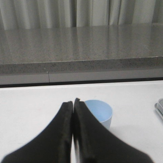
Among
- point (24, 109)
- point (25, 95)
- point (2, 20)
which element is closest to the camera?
point (24, 109)

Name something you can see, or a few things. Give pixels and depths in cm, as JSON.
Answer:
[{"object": "cup", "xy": [99, 111], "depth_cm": 39.3}]

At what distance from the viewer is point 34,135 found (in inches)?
15.92

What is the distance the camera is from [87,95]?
54.4 cm

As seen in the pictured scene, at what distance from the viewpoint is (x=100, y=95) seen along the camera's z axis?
0.545 metres

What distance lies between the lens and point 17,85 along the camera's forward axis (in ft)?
2.011

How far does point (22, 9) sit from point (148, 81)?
0.894 m

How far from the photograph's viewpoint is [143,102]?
0.509m

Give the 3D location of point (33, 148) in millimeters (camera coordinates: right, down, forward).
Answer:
(-19, 26, 65)

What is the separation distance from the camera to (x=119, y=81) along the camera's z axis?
24.59 inches

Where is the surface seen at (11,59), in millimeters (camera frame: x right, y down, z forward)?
(-255, -80, 597)

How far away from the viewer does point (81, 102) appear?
0.401ft

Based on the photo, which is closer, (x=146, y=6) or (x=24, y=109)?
(x=24, y=109)

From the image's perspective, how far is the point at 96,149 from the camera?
0.214 ft

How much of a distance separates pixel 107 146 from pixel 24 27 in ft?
3.912

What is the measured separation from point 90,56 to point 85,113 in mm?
507

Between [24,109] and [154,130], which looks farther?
[24,109]

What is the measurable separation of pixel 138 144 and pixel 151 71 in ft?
1.028
